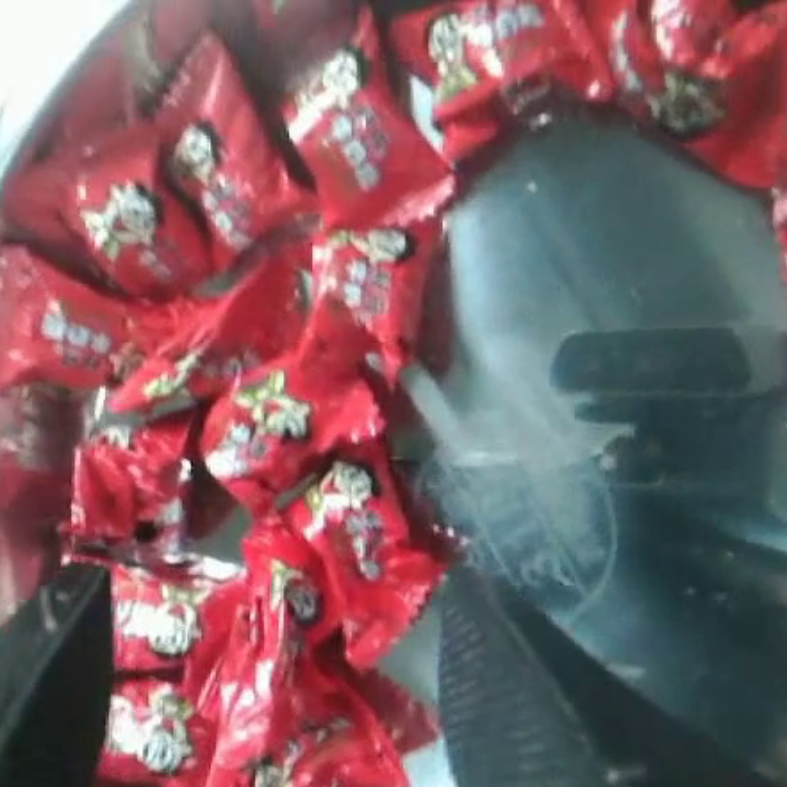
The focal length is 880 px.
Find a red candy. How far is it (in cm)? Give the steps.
Pixel: (379, 173)
Endpoints: (320, 62), (401, 221)
Apparent size = √((401 − 320)² + (221 − 62)²) = 178 px
Physical size ≈ 3.3 cm
Depth = focal length × physical size ÷ apparent size = 880 × 3.3 ÷ 178 = 16.3 cm
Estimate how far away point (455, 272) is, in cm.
17.1
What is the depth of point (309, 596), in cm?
16.9
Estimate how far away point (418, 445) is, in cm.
17.5
